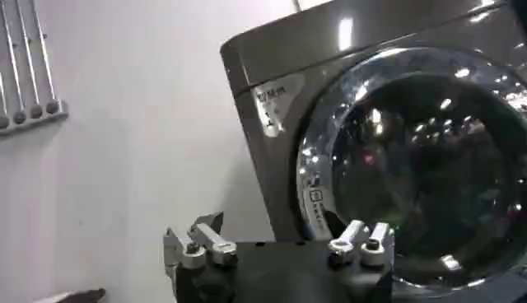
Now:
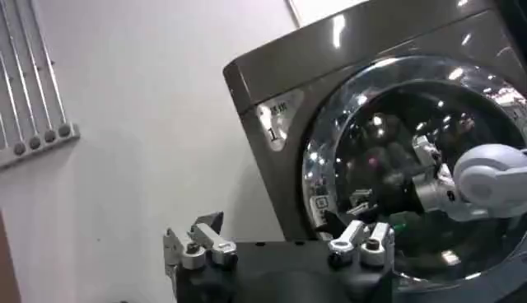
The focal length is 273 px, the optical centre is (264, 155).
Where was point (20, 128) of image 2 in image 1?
[6, 100]
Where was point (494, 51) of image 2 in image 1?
[507, 49]
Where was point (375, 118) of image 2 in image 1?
[378, 111]
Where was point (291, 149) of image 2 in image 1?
[287, 137]
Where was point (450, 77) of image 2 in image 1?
[459, 73]
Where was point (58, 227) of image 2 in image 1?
[39, 208]
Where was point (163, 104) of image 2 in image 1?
[158, 88]
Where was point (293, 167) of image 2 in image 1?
[287, 158]
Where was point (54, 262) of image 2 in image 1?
[32, 243]
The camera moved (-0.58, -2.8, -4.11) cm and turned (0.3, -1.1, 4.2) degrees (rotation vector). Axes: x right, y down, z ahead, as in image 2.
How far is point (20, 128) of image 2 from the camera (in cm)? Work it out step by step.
Match in image 1: (6, 100)
Lens distortion: small
With the camera's turn undone = (6, 100) rotated by (-0.3, 1.1, -4.2) degrees = (13, 121)
Parallax in x = 13 - 20 = -7 px, too small to triangulate
Estimated depth ≈ 156.8 cm
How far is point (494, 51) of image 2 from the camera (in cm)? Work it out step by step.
Match in image 1: (507, 49)
Lens distortion: small
With the camera's turn undone = (507, 49) rotated by (-0.3, 1.1, -4.2) degrees = (507, 31)
Parallax in y = 31 - 51 = -20 px
Pixels from centre = 31 - 155 = -124 px
Depth = (focal length · move down - pixels from centre · move ahead) / parallax = (273 · (-2.8) - (-124) · (-4.11)) / (-20) = (-764.4 - 509.64) / (-20) = -1274.04 / (-20) = 63.7 cm
